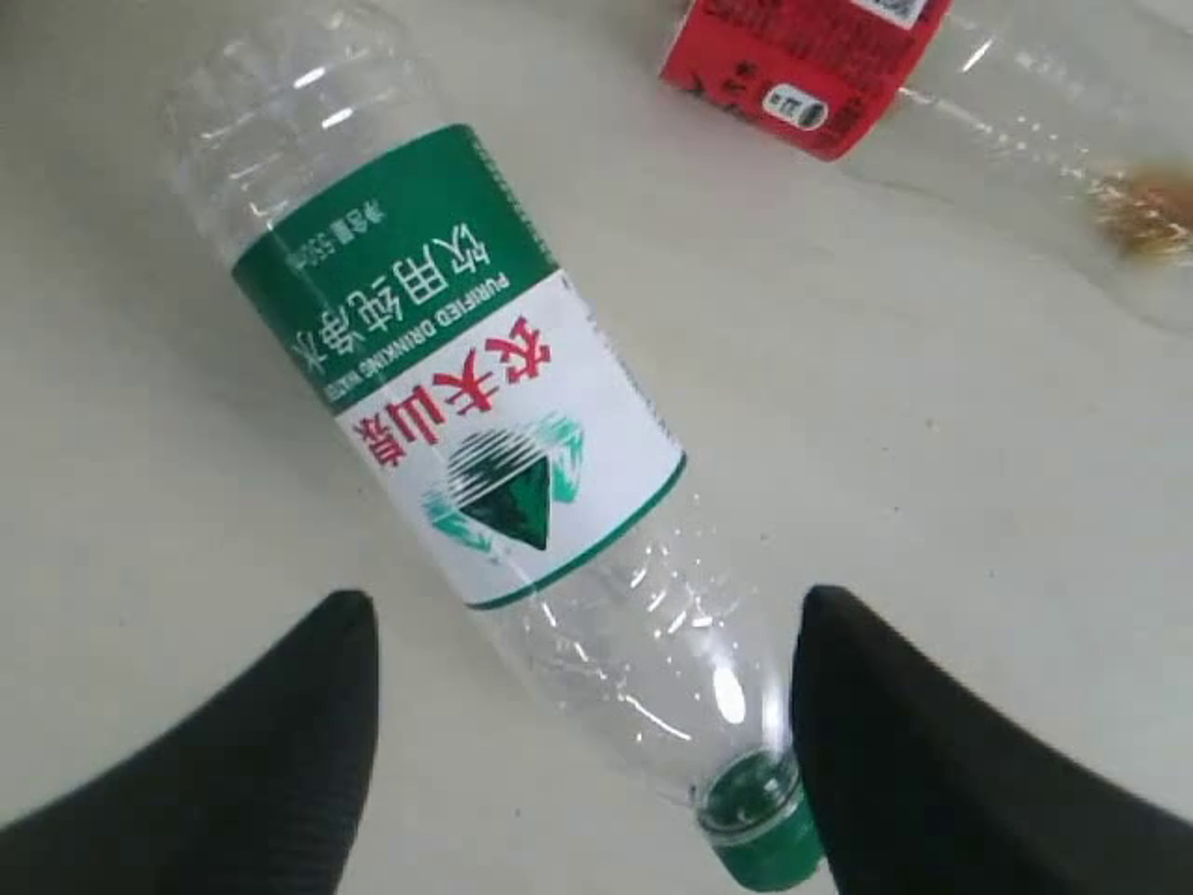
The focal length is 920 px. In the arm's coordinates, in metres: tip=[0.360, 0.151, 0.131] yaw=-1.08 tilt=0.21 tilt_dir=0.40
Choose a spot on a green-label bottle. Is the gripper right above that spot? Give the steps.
Green-label bottle: pixel (468, 413)
Going straight down, the gripper lands at: (579, 521)
Error right in the image ≈ -0.021 m
Error up in the image ≈ 0.022 m
Image right, in the arm's axes = (cos(yaw), sin(yaw)) = (cos(-1.08), sin(-1.08)) = (0.471, -0.882)
Image up, in the arm's axes = (-sin(yaw), cos(yaw)) = (0.882, 0.471)
Move = error right * image right + error up * image up = -0.021 * (0.471, -0.882) + 0.022 * (0.882, 0.471) = (0.010, 0.029) m
New position = tip + move = (0.360, 0.151) + (0.010, 0.029) = (0.370, 0.180) m
Distance to move = sqrt(0.010^2 + 0.029^2) = 0.031 m
Lined up (within 0.02 m)? 0.031 >= 0.02, so no
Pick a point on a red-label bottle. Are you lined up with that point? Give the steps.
Red-label bottle: pixel (802, 64)
Going straight down, the gripper lands at: (579, 521)
Error right in the image ≈ 0.043 m
Error up in the image ≈ 0.091 m
Image right, in the arm's axes = (cos(yaw), sin(yaw)) = (cos(-1.08), sin(-1.08)) = (0.471, -0.882)
Image up, in the arm's axes = (-sin(yaw), cos(yaw)) = (0.882, 0.471)
Move = error right * image right + error up * image up = 0.043 * (0.471, -0.882) + 0.091 * (0.882, 0.471) = (0.101, 0.005) m
New position = tip + move = (0.360, 0.151) + (0.101, 0.005) = (0.461, 0.156) m
Distance to move = sqrt(0.101^2 + 0.005^2) = 0.101 m
Lined up (within 0.02 m)? 0.101 >= 0.02, so no
